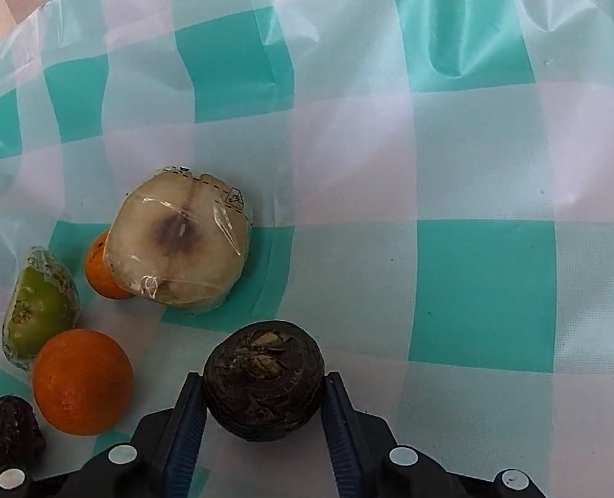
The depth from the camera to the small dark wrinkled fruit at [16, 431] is 11 centimetres.
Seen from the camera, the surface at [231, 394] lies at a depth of 10 centimetres.
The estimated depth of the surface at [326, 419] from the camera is 10 centimetres.
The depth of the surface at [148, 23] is 17 centimetres.
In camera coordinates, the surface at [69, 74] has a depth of 19 centimetres.
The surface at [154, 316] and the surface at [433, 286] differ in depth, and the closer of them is the surface at [433, 286].
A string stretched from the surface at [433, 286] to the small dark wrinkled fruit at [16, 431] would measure 18 centimetres.
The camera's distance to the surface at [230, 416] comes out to 10 centimetres.
